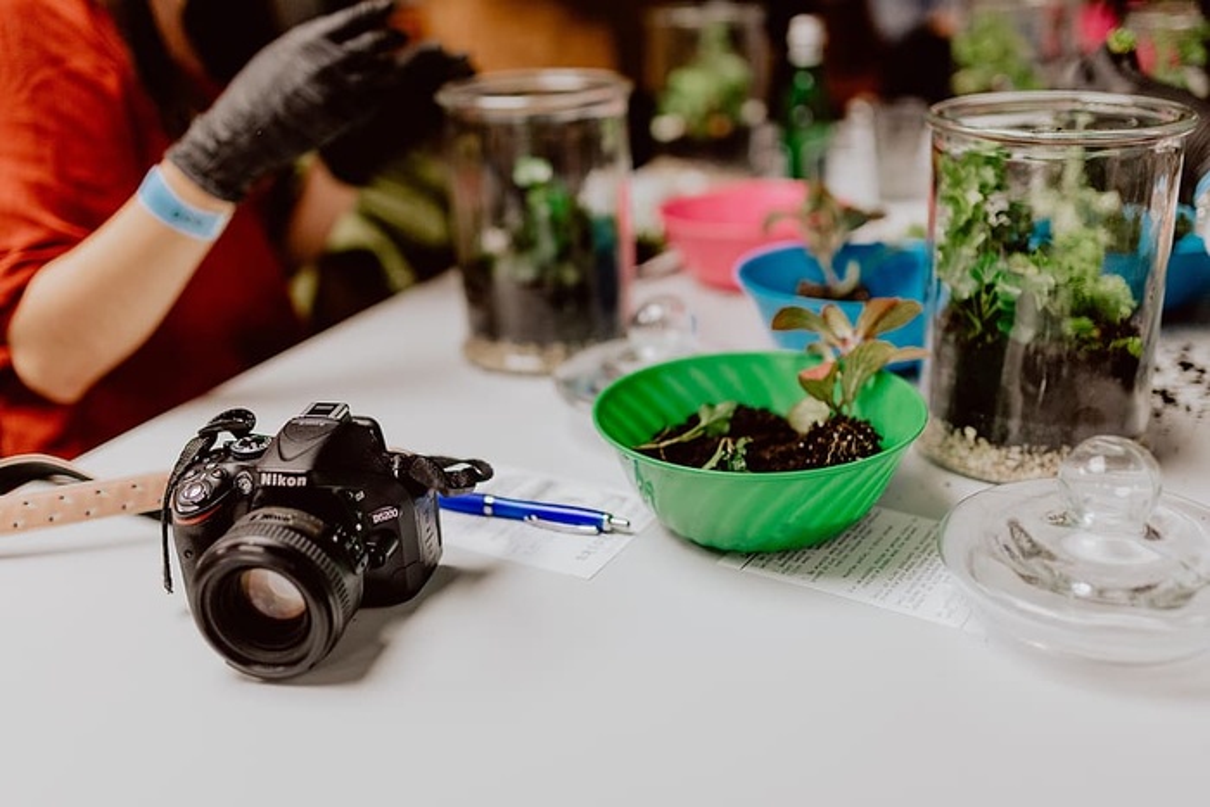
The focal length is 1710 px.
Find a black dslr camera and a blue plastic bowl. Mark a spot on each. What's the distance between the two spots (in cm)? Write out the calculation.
Black dslr camera: pixel (301, 531), depth ~ 77.7 cm
Blue plastic bowl: pixel (797, 266), depth ~ 116.1 cm
Offset in the image plane ~ 30.7 cm
Depth offset = 116.1 - 77.7 = 38.4 cm
Total distance = sqrt(offset in the image plane**2 + depth offset**2) = sqrt(30.7**2 + 38.4**2) = 49.2 cm
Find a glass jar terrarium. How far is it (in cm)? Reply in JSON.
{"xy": [1044, 272], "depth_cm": 88.5}
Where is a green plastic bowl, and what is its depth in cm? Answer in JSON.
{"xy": [752, 493], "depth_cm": 83.5}
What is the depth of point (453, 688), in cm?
78.6
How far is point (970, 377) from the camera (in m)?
0.92
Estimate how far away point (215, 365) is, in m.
1.18
